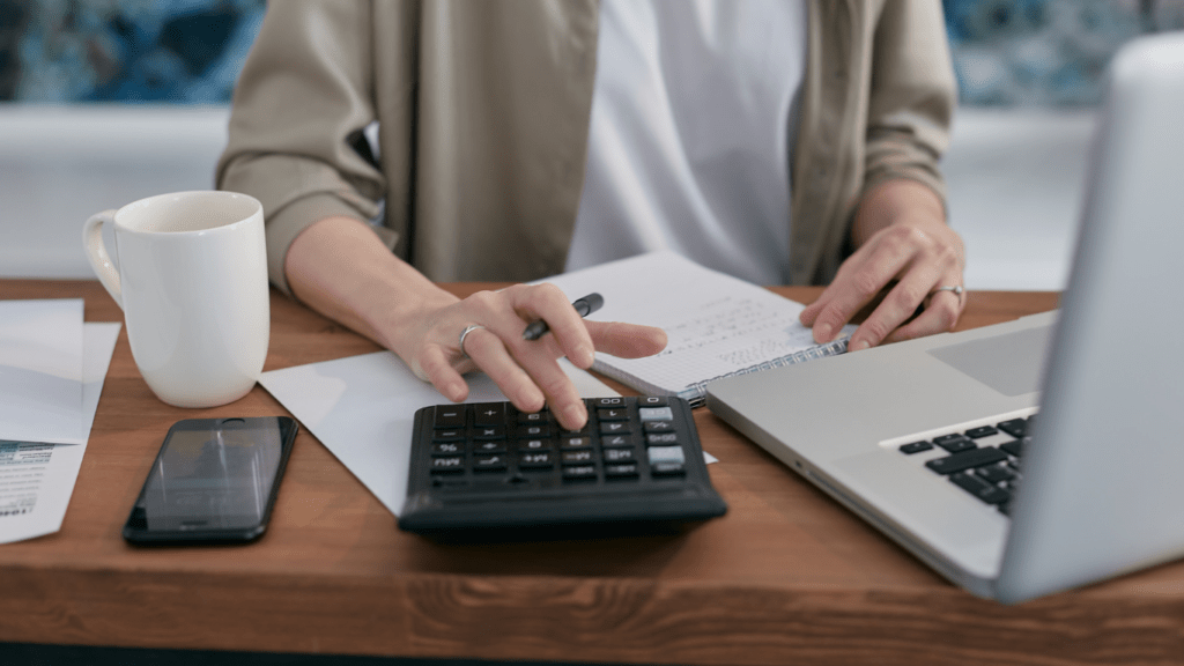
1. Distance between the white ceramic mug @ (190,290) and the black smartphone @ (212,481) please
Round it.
4 in
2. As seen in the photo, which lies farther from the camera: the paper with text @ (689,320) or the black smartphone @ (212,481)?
The paper with text
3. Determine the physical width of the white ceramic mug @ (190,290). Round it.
3 in
